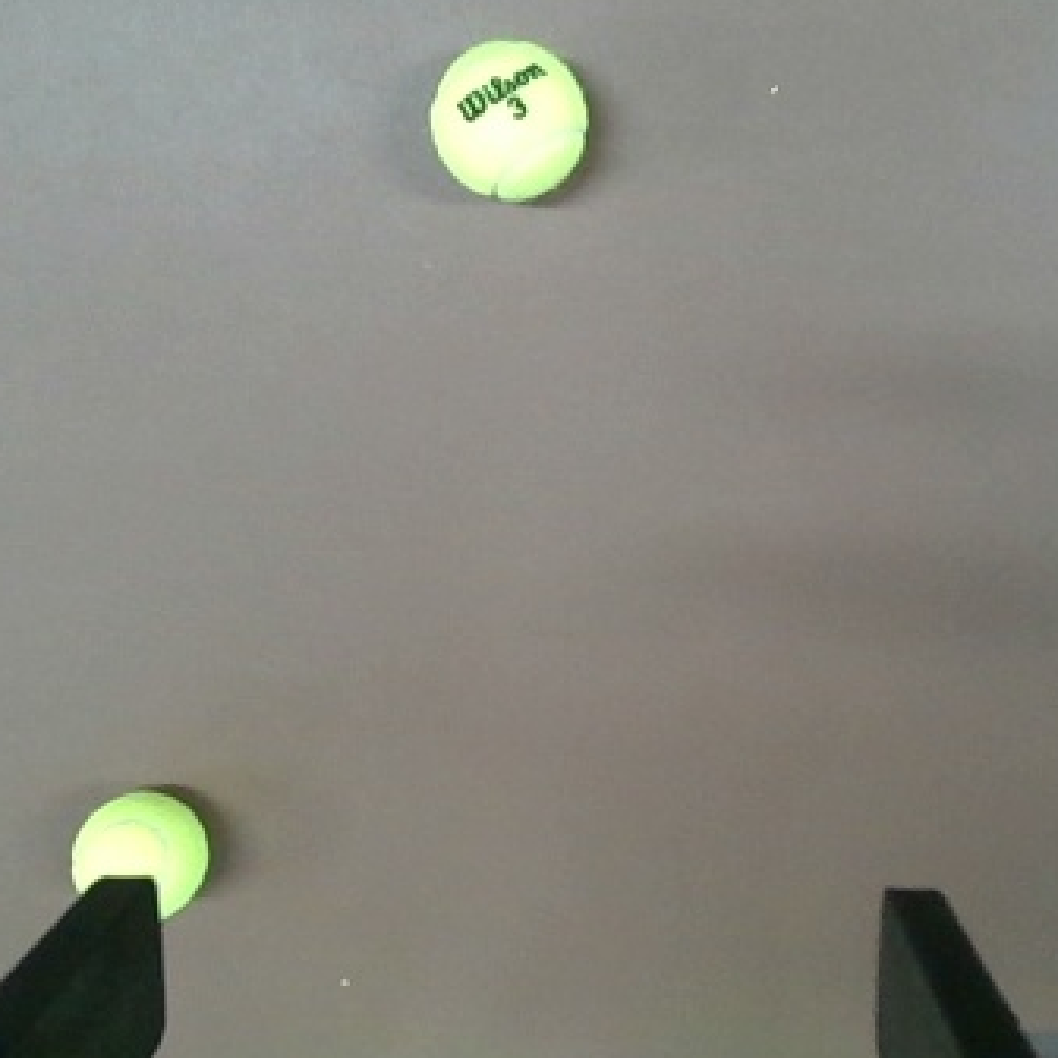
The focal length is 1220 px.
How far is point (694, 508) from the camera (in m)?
0.620
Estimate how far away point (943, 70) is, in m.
0.567
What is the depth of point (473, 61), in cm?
52.3
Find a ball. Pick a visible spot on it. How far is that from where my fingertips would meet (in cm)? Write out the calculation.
Where the fingertips would meet: at (522, 956), depth ≈ 16.4 cm
Ball: at (508, 118), depth ≈ 51.6 cm
Ahead = object depth - fingertip depth = 51.6 - 16.4 = 35.2 cm
Right of the fingertips ≈ -2.8 cm
Down from the fingertips ≈ -22.2 cm
Distance = √(ahead² + right² + down²) = √(35.2² + (-2.8)² + (-22.2)²) = 41.7 cm
